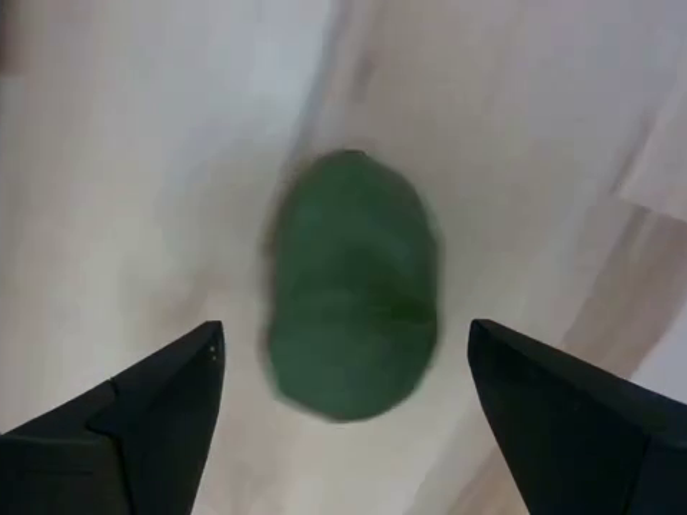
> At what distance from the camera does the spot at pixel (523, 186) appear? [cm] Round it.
14 centimetres
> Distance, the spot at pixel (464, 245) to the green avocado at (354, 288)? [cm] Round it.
5 centimetres
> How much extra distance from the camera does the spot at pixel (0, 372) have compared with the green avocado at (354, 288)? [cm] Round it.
6 centimetres
